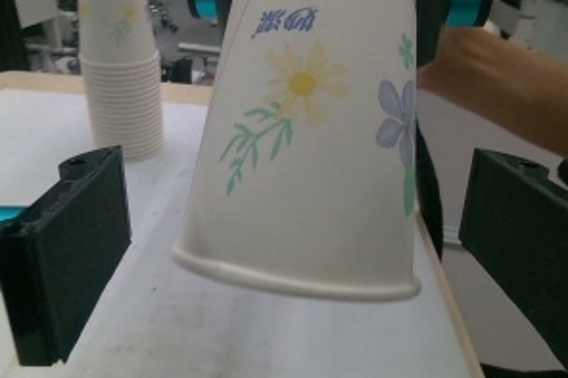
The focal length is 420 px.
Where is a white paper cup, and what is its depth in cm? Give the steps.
Pixel: (118, 41)
Edge pixels: (80, 12), (149, 10)
Span in the image = √((149 - 80)² + (12 - 10)²) = 69 px
Real span ≈ 5.8 cm
Depth = focal length · real span / span in the image = 420 · 5.8 / 69 = 35.3 cm
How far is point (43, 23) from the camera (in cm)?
246.0
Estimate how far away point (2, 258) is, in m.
0.059
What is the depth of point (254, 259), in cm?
9.3
